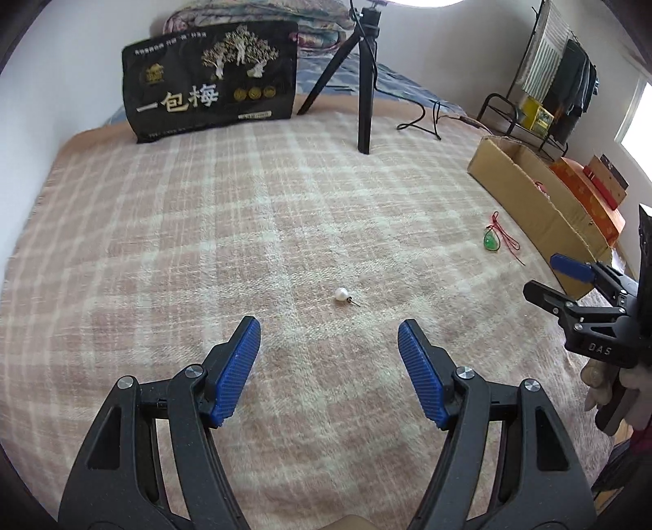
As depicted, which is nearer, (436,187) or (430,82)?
(436,187)

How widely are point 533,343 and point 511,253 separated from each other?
10.4 centimetres

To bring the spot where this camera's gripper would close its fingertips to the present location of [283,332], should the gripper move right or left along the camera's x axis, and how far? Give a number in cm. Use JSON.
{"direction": "left", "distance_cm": 2.6}

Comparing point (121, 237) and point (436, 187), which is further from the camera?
point (436, 187)

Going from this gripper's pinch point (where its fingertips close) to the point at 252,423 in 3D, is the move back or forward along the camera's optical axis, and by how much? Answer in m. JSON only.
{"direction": "back", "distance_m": 0.023}

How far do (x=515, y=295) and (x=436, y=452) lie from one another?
161mm

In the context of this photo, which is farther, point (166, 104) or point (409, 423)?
point (166, 104)

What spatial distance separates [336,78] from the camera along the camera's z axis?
583 millimetres

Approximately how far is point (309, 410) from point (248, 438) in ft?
0.123

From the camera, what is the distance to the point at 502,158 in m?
0.245

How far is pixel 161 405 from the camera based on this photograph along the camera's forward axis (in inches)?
2.30

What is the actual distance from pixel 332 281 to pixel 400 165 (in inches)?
7.36

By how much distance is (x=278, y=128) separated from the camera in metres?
0.290

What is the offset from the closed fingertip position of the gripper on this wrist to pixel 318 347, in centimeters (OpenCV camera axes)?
(-0.5, 1.8, 1.0)

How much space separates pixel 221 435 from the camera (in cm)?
9.9

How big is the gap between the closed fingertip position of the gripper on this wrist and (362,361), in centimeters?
3.6

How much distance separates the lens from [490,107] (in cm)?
135.8

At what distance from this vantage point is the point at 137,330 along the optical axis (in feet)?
0.394

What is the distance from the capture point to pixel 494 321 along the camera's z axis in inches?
6.61

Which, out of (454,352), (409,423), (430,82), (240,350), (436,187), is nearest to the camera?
(240,350)

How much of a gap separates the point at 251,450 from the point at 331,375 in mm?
63

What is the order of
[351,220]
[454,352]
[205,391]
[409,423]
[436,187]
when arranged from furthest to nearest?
[436,187] > [351,220] > [454,352] > [409,423] > [205,391]

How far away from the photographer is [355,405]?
4.83 inches

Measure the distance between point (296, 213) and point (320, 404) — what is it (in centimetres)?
14.4

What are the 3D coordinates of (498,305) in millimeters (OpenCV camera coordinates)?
(149, 41, 178)

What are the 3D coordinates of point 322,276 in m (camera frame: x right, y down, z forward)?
(-0.003, 0.013, 0.170)

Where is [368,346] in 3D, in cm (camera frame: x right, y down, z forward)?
(2.5, 5.4, 14.6)
